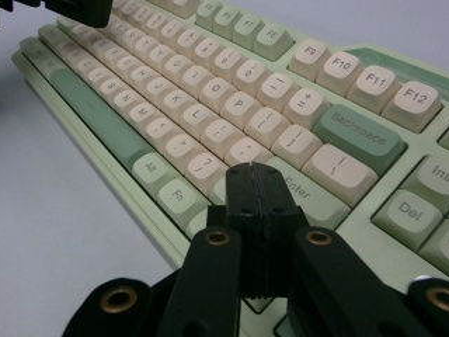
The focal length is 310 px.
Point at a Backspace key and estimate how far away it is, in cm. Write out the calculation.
Position in the image: (357, 138)
Edge pixels: (324, 114), (395, 159)
Size in pixels = √((395 - 324)² + (159 - 114)²) = 84 px
Physical size ≈ 3.5 cm
Distance from the camera = focal length × physical size / size in pixels = 310 × 3.5 / 84 = 12.9 cm
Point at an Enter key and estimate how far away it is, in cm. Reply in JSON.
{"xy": [303, 193], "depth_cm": 12.7}
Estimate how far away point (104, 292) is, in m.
0.055
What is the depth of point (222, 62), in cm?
17.7
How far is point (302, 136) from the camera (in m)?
0.140
